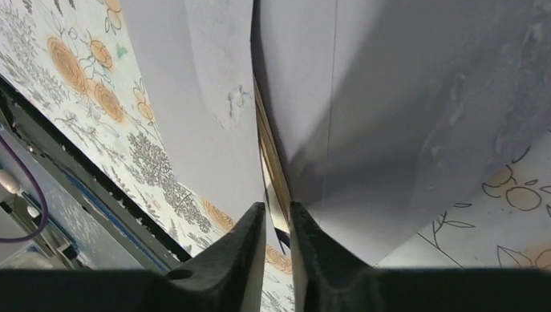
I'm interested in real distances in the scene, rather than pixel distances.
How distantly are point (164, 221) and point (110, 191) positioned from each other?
0.304 feet

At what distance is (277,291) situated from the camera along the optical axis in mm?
230

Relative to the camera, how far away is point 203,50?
14.2 centimetres

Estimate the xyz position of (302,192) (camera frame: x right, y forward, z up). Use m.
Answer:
(0.012, 0.153, -0.016)

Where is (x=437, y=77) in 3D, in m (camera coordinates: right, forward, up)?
(0.043, 0.091, 0.021)

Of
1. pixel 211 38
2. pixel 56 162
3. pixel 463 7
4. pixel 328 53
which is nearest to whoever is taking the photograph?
pixel 463 7

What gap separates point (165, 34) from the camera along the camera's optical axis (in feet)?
0.493

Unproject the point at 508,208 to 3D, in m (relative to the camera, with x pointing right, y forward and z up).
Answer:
(0.067, 0.098, -0.015)

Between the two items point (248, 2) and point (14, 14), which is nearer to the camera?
point (248, 2)

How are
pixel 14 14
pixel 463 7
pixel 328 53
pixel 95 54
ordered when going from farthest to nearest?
pixel 14 14 > pixel 95 54 > pixel 328 53 > pixel 463 7

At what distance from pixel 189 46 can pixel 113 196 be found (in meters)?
0.252

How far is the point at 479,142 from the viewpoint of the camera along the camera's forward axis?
0.306ft

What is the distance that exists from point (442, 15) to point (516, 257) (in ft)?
0.254

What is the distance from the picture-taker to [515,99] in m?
0.082

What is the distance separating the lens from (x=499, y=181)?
0.096 m

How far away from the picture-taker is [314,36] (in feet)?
0.351

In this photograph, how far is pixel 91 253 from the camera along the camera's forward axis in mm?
658

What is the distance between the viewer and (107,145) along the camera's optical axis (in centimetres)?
27.4

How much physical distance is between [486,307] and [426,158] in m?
0.081

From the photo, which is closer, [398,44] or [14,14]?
[398,44]

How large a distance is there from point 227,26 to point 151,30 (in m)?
0.048

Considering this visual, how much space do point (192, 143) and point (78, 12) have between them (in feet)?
0.303
